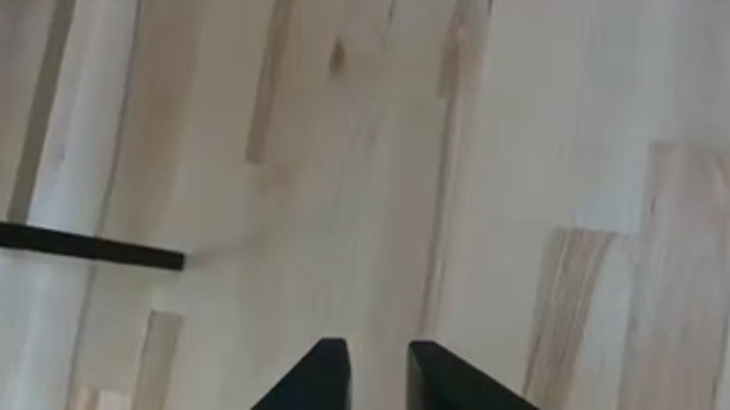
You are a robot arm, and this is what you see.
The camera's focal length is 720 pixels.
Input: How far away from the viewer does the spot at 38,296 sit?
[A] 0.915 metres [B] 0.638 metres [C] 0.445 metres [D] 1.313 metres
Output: [C]
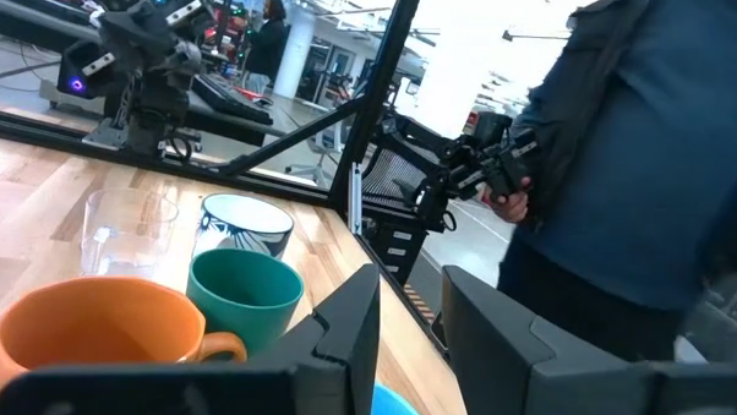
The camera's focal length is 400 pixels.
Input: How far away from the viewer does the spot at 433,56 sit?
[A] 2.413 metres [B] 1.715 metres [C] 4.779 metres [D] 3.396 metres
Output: [D]
